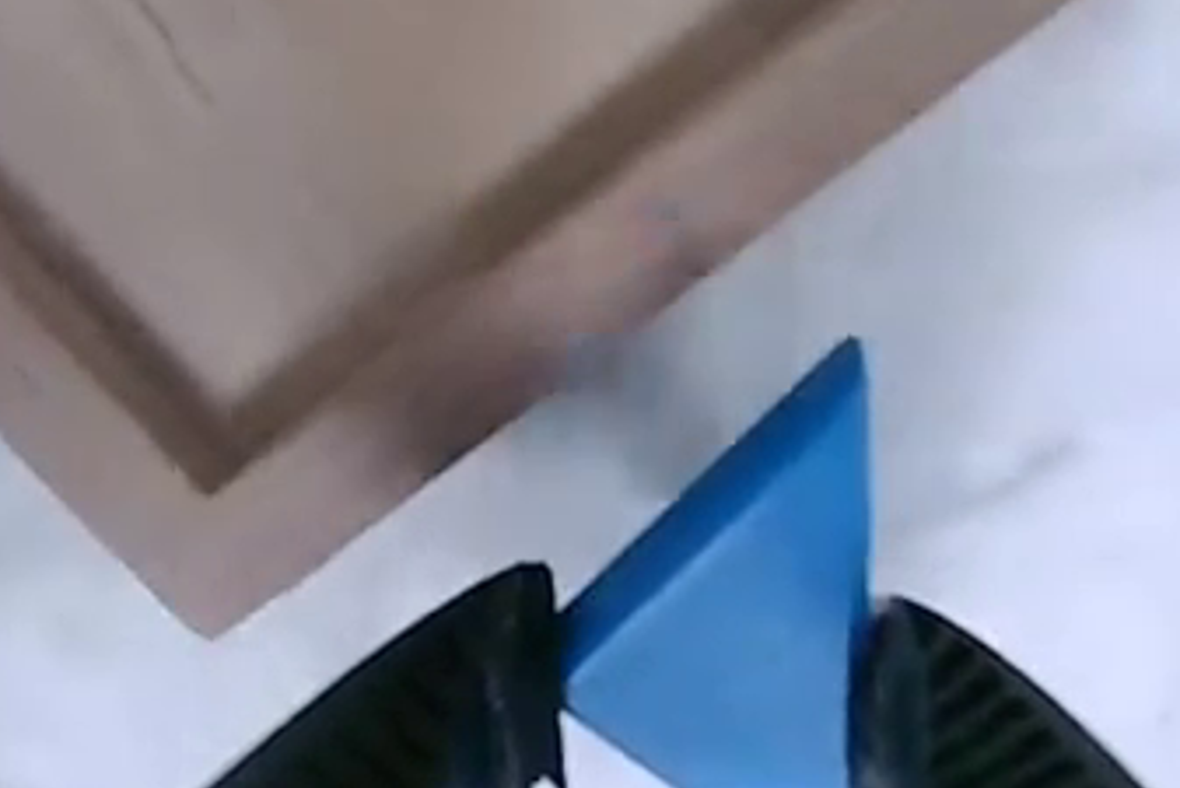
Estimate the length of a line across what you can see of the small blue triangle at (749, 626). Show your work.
Physical size ≈ 2.4 cm
Endpoints: (565, 626), (866, 626)
Size in the image = 866 - 565 = 301 px
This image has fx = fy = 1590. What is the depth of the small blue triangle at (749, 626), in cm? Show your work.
Depth = focal length × physical size / size in the image = 1590 × 2.4 / 301 = 12.7 cm
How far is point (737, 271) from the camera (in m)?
0.15
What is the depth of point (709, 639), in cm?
12.3
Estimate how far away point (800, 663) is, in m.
0.12
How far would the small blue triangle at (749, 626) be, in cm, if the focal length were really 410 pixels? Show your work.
Depth = focal length × physical size / size in the image = 410 × 2.4 / 301 = 3.3 cm
